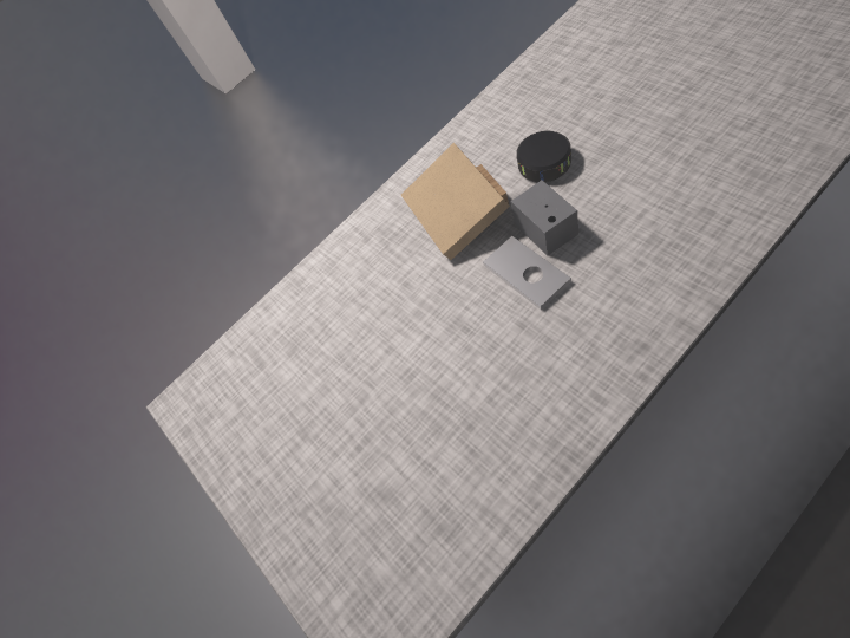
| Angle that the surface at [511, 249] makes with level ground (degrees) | 0° |
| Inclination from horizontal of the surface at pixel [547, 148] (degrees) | 0° |
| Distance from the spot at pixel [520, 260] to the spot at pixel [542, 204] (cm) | 8.5 centimeters |
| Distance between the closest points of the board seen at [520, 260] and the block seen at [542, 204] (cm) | 1.1 centimeters |
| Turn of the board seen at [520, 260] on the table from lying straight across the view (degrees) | 50° |
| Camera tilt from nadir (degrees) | 33° |
